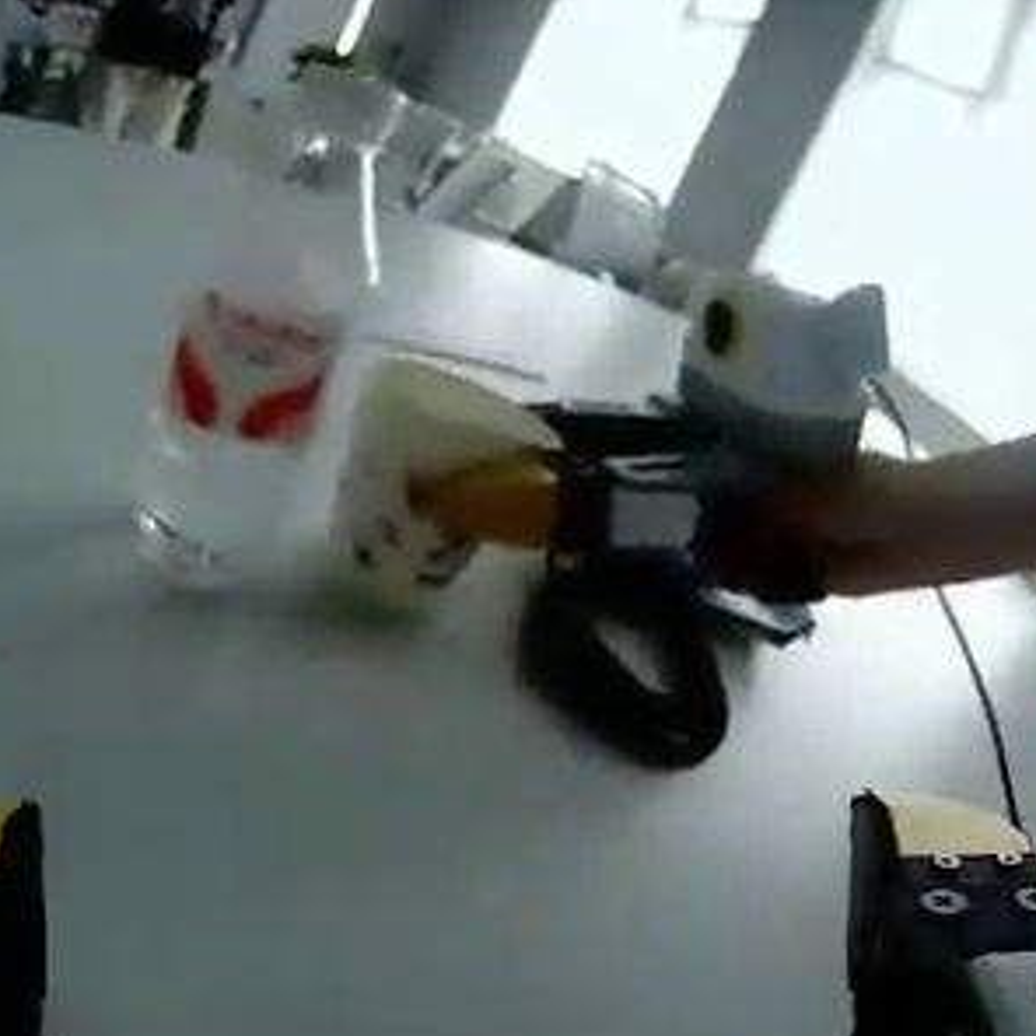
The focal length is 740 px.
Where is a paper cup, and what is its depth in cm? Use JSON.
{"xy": [428, 421], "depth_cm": 25.1}
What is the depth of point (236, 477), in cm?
23.3
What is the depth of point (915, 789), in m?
0.322
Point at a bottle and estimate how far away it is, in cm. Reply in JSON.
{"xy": [257, 351], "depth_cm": 20.9}
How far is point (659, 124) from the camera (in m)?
3.153
